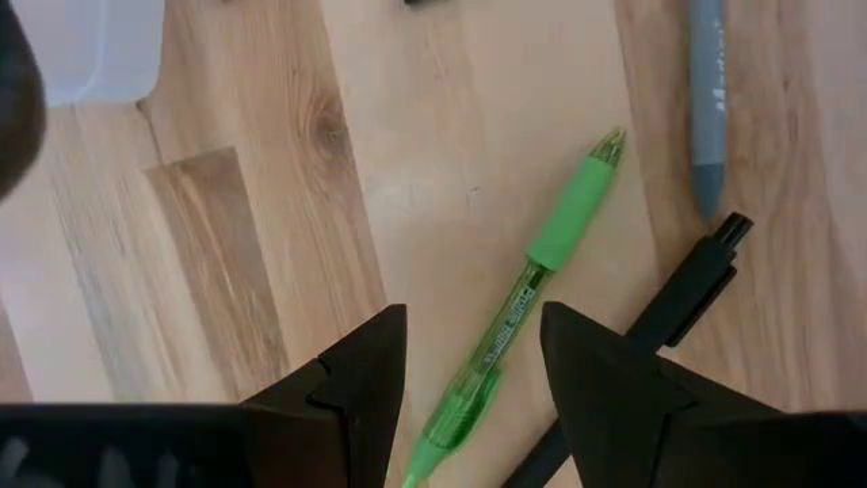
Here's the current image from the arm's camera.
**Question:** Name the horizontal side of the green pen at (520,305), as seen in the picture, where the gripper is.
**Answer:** Left

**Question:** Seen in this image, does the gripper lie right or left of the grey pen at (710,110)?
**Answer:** Left

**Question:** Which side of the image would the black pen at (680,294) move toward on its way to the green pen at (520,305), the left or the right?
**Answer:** Left

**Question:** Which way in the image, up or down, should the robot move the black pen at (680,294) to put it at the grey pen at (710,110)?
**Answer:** Up

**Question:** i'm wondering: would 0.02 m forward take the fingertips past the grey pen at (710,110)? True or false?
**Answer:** False

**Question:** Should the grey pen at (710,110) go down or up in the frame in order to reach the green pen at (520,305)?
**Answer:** Down

